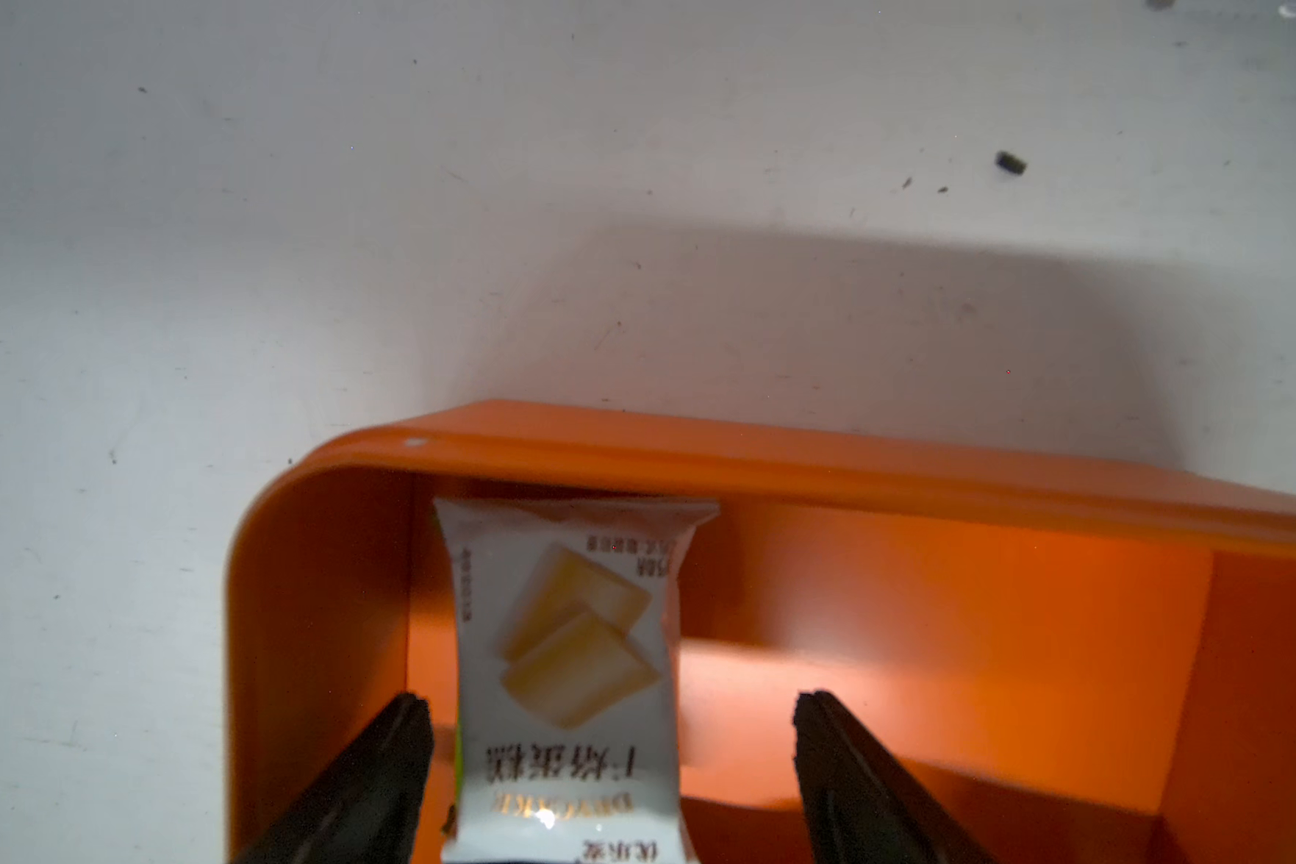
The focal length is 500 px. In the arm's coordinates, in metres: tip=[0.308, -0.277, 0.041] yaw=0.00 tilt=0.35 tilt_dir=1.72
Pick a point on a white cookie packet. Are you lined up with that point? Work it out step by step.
White cookie packet: pixel (565, 664)
Where the gripper would land: (615, 712)
Error right in the image: about -0.009 m
Error up in the image: about 0.012 m
Image right, in the arm's axes = (cos(yaw), sin(yaw)) = (cos(0.00), sin(0.00)) = (1.000, 0.000)
Image up, in the arm's axes = (-sin(yaw), cos(yaw)) = (0.000, 1.000)
Move = error right * image right + error up * image up = -0.009 * (1.000, 0.000) + 0.012 * (0.000, 1.000) = (-0.009, 0.012) m
Goal = tip + move = (0.308, -0.277) + (-0.009, 0.012) = (0.299, -0.265) m
Length of the move = sqrt((-0.009)^2 + 0.012^2) = 0.015 m
Lined up (within 0.02 m)? 0.015 < 0.02, so yes
